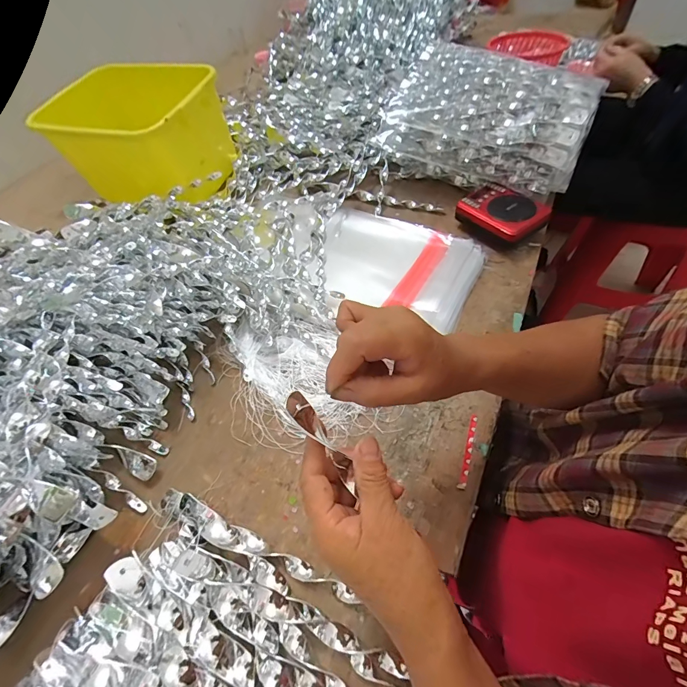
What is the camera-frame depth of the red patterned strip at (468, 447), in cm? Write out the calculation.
Edge pixels: (475, 415), (460, 489)
Actual size parallel to the image plane ≈ 8.3 cm
Apparent size = √((475 - 460)² + (489 - 415)²) = 76 px
Focal length ≈ 360 px
Distance = focal length × actual size / apparent size = 360 × 8.3 / 76 = 39.3 cm
